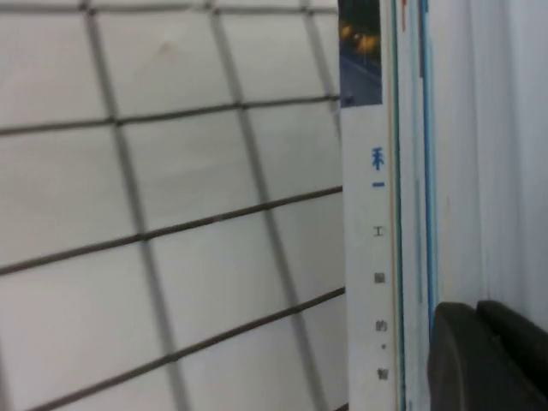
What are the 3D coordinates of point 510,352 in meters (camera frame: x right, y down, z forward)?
(0.043, 0.025, 0.094)

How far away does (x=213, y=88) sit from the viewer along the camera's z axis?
0.838 ft

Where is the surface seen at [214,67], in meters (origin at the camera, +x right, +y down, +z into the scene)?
(-0.028, -0.072, 0.258)

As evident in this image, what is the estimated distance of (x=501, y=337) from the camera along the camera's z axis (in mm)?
96

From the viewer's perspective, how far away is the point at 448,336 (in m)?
0.101

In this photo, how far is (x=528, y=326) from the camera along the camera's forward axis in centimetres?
9.9

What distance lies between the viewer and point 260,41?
277mm

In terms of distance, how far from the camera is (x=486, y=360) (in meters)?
0.086

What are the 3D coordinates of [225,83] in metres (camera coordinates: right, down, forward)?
(-0.023, -0.065, 0.259)

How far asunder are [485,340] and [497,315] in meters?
0.013

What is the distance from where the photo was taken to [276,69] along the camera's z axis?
278 mm

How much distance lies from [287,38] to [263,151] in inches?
2.79

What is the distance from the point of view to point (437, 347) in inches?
4.31

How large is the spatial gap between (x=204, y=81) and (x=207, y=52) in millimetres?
16

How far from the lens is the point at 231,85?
0.856 feet
